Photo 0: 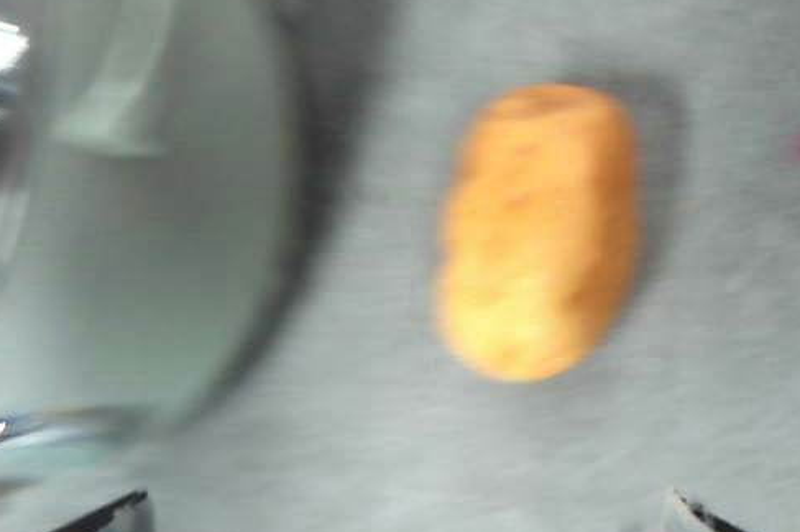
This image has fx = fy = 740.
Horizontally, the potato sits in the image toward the right.
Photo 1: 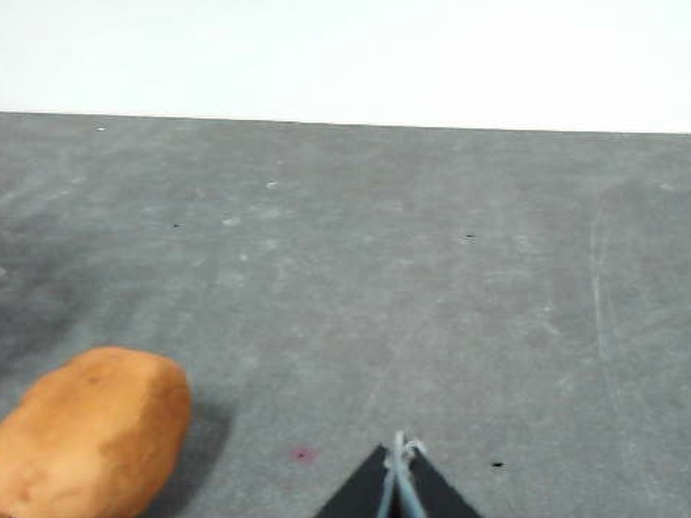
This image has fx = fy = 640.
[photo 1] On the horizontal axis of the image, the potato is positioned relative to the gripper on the left.
